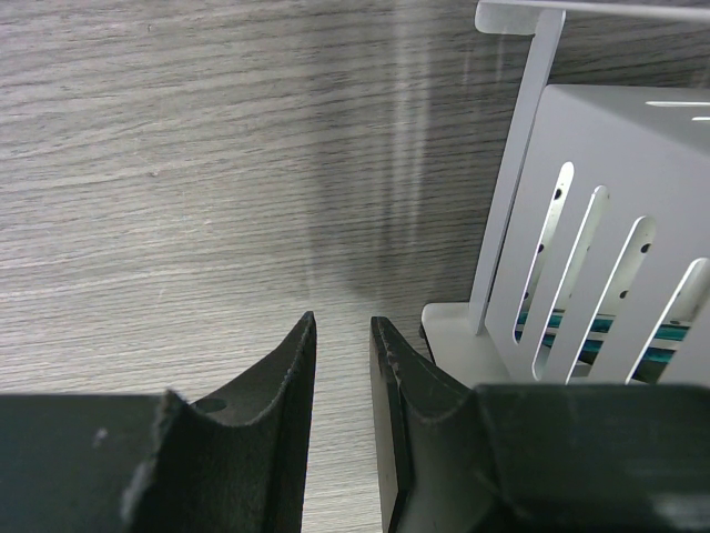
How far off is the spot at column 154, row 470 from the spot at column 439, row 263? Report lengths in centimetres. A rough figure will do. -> 14 centimetres
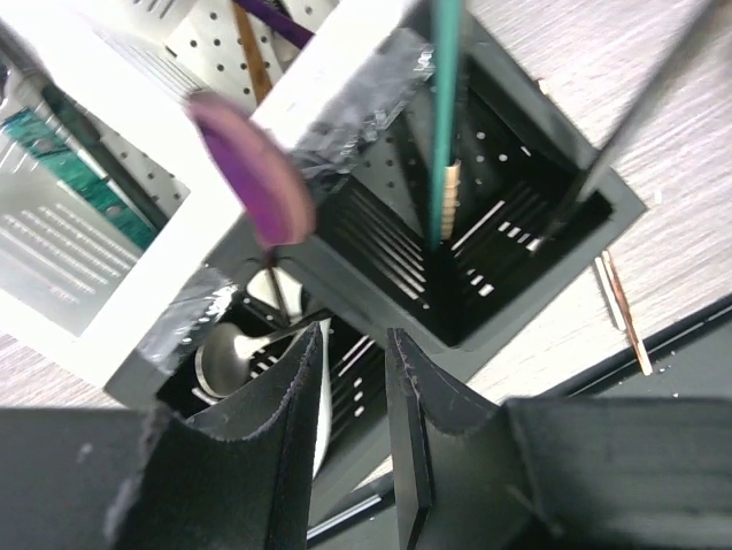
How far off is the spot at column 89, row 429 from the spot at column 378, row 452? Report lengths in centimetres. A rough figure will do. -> 17 centimetres
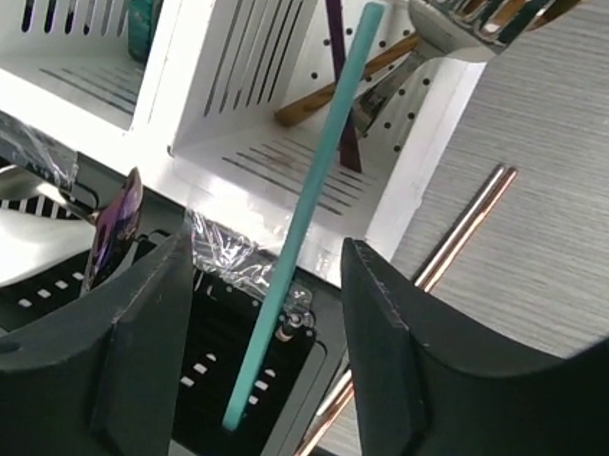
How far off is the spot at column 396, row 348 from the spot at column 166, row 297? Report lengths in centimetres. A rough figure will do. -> 5 centimetres
